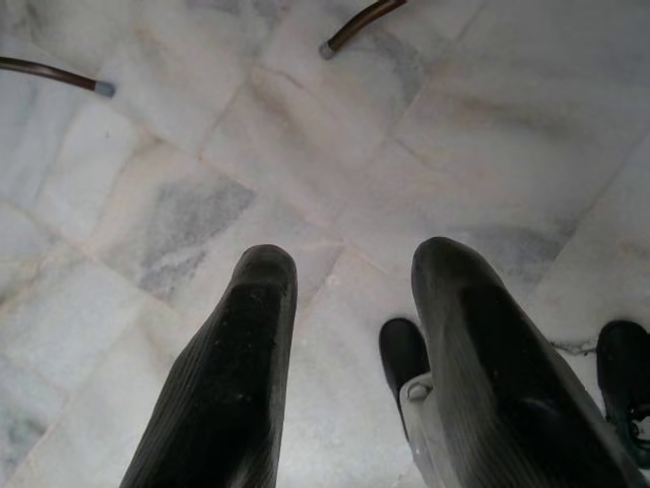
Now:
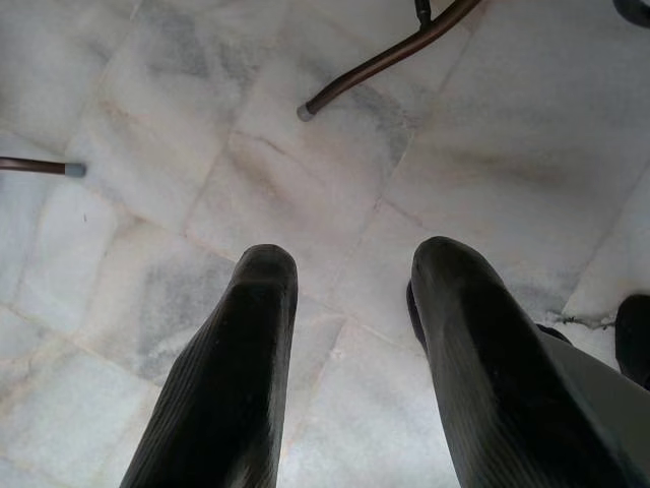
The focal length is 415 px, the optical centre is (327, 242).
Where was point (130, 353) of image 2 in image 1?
[134, 264]
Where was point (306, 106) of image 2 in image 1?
[327, 43]
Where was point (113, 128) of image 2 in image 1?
[144, 55]
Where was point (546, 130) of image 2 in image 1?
[556, 85]
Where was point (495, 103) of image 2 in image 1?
[508, 55]
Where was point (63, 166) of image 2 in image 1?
[94, 83]
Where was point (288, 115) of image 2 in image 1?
[310, 52]
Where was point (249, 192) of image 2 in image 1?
[265, 122]
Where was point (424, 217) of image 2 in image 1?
[429, 156]
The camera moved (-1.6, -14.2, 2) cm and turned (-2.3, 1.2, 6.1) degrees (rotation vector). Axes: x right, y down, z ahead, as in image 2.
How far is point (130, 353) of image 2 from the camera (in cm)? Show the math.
Match in image 1: (134, 264)
Lens distortion: small
With the camera's turn undone = (134, 264) rotated by (2.3, -1.2, -6.1) degrees = (126, 268)
Shift in y = 268 − 353 = -85 px
Pixels from centre = 268 − 242 = 26 px
Depth = (focal length × move down − pixels from centre × move ahead) / shift = (415 × (-14.2) − 26 × 2) / (-85) = (-5893 − 52) / (-85) = -5945 / (-85) = 69.9 cm
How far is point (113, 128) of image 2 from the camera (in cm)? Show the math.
Match in image 1: (144, 55)
Lens distortion: small
With the camera's turn undone = (144, 55) rotated by (2.3, -1.2, -6.1) degrees = (110, 54)
Shift in y = 54 − 128 = -74 px
Pixels from centre = 54 − 242 = -188 px
Depth = (focal length × move down − pixels from centre × move ahead) / shift = (415 × (-14.2) − (-188) × 2) / (-74) = (-5893 − (-376)) / (-74) = -5517 / (-74) = 74.6 cm
